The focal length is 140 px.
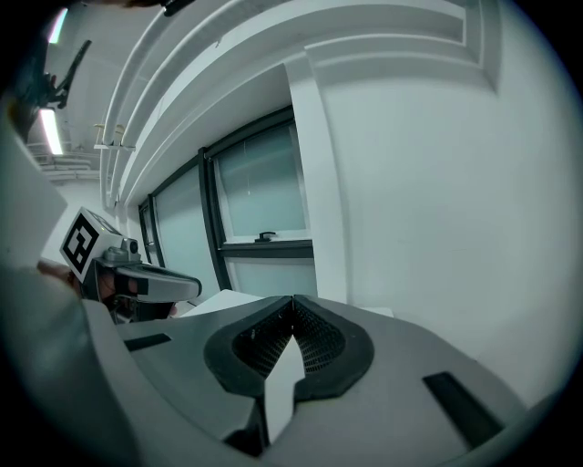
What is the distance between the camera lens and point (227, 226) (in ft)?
3.438

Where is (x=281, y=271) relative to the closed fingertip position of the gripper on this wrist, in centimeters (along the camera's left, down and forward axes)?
(7.7, 22.8, 82.8)

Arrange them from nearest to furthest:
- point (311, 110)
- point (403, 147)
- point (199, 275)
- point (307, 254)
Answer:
1. point (403, 147)
2. point (311, 110)
3. point (307, 254)
4. point (199, 275)

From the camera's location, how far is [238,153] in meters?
0.894

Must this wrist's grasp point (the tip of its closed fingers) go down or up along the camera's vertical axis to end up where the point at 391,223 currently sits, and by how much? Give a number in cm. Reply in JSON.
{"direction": "up", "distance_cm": 7.6}

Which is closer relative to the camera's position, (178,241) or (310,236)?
(310,236)

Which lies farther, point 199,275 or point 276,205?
point 199,275

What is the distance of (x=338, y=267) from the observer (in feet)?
1.466

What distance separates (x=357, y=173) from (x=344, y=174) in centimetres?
4.2

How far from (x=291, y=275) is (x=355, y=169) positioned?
741 mm

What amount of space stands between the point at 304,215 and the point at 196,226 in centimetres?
112.6

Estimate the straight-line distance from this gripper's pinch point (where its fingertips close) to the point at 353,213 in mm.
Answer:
400

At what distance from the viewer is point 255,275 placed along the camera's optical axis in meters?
1.025

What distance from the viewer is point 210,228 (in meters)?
1.003

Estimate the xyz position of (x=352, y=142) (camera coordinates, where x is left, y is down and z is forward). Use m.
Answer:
(-0.196, -0.293, 0.391)

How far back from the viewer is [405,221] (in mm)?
367

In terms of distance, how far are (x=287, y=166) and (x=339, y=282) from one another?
0.691 meters

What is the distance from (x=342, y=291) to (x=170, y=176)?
78.58 inches

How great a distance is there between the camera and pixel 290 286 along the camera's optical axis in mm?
933

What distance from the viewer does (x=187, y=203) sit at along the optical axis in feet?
4.055

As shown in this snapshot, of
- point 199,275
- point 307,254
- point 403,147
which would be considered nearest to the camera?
point 403,147

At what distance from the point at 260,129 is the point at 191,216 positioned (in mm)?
1096

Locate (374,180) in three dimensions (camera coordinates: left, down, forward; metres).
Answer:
(-0.260, -0.162, 0.386)

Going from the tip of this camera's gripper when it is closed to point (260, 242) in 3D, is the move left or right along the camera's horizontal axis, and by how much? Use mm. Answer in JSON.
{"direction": "left", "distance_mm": 210}

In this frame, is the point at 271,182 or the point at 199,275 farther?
the point at 199,275

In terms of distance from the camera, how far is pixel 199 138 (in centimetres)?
78.3

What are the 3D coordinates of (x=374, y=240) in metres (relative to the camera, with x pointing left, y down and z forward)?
(-0.271, 0.031, 0.416)
